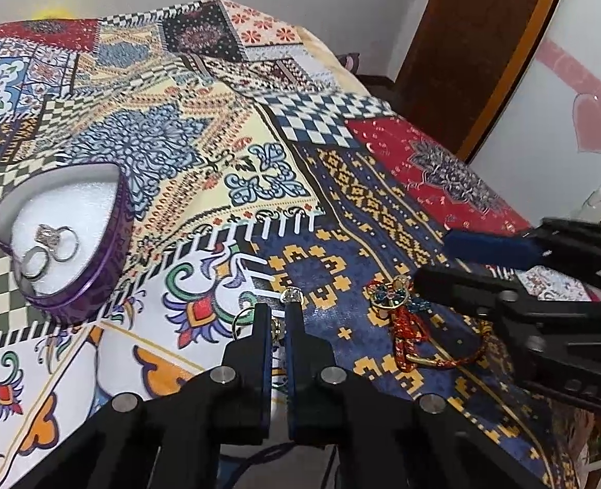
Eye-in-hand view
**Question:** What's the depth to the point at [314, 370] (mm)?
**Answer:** 85 millimetres, roughly.

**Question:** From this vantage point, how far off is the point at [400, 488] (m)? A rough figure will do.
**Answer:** Estimated at 0.04 metres.

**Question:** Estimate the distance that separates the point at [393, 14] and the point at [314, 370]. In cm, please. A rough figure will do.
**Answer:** Best guess: 214 centimetres.

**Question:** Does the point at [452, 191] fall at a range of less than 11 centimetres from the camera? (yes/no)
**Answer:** no

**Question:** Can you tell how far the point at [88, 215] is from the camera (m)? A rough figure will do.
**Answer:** Roughly 0.15 metres.

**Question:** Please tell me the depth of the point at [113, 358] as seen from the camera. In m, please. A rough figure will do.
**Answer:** The camera is 0.12 metres from the point at [113, 358].

